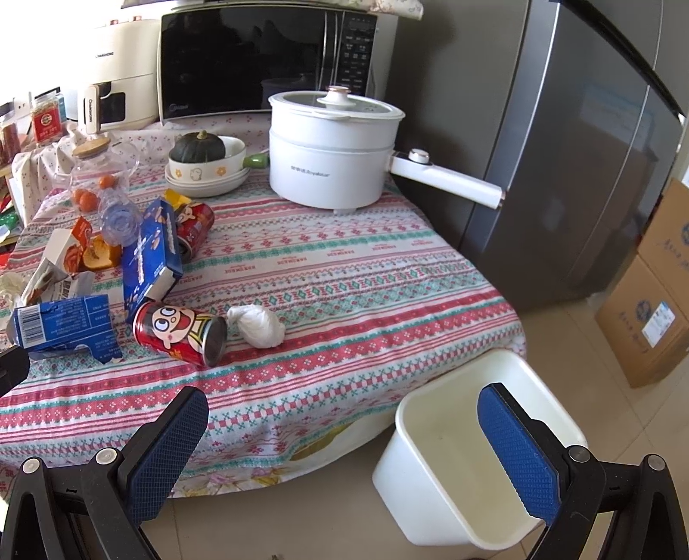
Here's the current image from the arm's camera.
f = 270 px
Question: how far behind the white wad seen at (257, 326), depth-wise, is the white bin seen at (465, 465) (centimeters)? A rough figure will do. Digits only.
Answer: 19

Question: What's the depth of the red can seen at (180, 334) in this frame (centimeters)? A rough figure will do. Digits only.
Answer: 25

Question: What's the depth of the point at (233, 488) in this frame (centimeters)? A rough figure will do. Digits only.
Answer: 33

